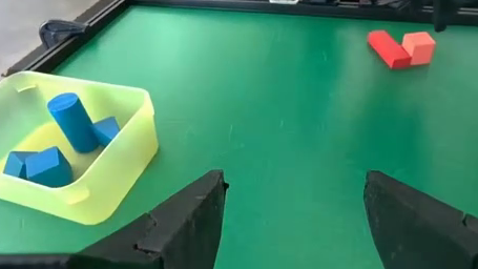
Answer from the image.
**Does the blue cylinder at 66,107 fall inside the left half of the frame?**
yes

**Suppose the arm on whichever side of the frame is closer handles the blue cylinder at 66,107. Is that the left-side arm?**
yes

